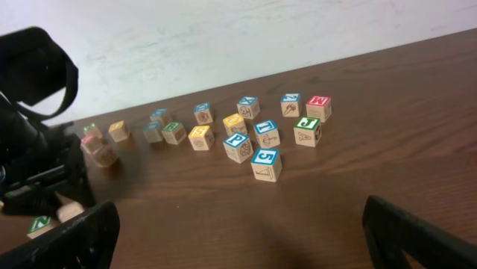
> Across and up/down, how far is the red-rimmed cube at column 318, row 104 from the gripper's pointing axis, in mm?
right: 126; down: 45
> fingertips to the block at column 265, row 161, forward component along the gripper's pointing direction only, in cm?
18.9
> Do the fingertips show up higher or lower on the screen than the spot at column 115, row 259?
higher
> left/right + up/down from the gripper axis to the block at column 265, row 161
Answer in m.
right: 0.036; down: 0.086
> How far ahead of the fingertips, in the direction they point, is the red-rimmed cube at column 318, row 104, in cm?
29.0
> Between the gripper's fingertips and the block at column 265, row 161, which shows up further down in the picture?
the gripper's fingertips
